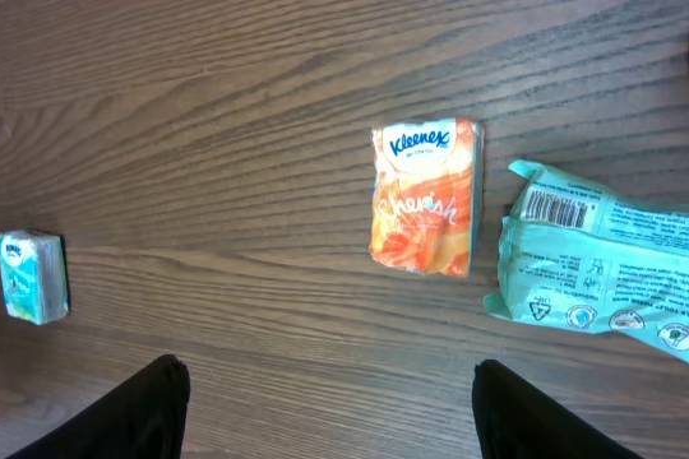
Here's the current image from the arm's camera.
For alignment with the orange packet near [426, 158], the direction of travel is right.
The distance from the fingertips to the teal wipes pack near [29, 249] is 35.5 centimeters.
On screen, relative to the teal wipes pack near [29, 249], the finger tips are lower.
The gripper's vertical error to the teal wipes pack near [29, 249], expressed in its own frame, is 8.6 centimeters down.
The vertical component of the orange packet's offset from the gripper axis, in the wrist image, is 1.9 centimeters up.
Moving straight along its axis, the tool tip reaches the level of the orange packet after 12.0 centimeters.
